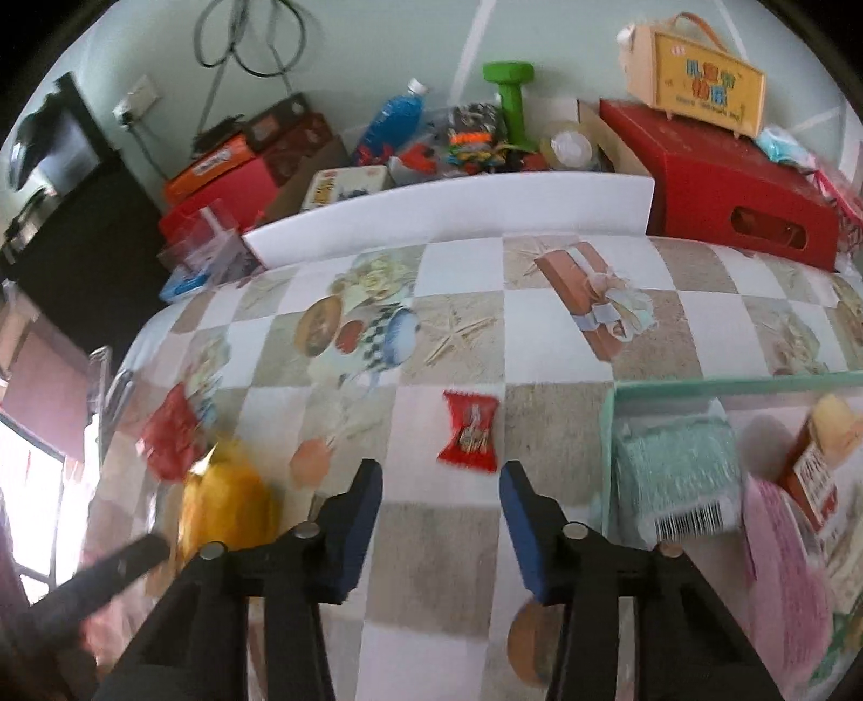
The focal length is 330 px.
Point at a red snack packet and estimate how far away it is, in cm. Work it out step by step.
Position in the image: (472, 412)
Endpoints: (467, 466), (474, 394)
Apparent size = sqrt((474 - 467)**2 + (466 - 394)**2) = 72 px
Real size ~ 3.7 cm
Depth = focal length * real size / apparent size = 330 * 3.7 / 72 = 17.0 cm
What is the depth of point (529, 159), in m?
0.327
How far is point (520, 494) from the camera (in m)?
0.096
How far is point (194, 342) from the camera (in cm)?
27.4
